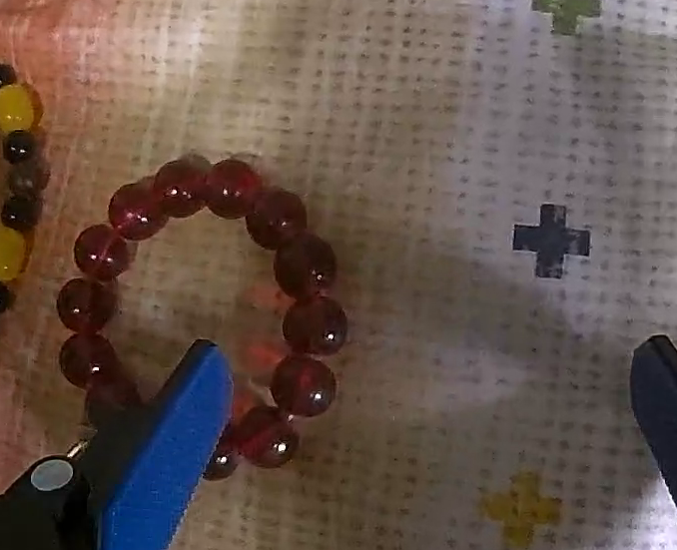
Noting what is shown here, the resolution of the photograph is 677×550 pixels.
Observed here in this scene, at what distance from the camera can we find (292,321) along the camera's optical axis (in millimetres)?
128

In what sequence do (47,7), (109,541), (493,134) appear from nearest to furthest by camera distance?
(109,541), (493,134), (47,7)

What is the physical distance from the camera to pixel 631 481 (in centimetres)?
10.7

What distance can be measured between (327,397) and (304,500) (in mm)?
23

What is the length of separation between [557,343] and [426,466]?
0.036m

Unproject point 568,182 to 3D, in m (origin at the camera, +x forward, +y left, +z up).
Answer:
(0.124, -0.049, 0.019)

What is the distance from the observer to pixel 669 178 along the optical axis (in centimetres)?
11.6

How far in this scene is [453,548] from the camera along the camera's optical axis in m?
0.112

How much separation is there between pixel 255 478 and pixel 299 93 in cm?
8.7

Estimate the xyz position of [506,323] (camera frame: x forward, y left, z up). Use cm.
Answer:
(12.2, -3.4, -1.0)

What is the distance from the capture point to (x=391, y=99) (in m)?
0.136

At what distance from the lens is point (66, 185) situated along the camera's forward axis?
5.93 inches

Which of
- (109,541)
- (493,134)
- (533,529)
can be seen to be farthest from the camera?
(493,134)

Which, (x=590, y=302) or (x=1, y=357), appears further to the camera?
(x=1, y=357)

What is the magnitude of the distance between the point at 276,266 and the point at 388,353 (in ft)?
0.098

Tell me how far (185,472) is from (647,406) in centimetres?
8.2

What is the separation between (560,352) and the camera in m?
0.118

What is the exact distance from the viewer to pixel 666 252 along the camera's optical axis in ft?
0.378

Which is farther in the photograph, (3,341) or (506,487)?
(3,341)

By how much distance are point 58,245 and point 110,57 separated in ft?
0.166

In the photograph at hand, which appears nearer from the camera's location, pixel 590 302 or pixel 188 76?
pixel 590 302

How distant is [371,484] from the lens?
12.0cm

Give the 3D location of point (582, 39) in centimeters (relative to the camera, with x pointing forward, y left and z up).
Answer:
(12.5, -5.5, 5.4)
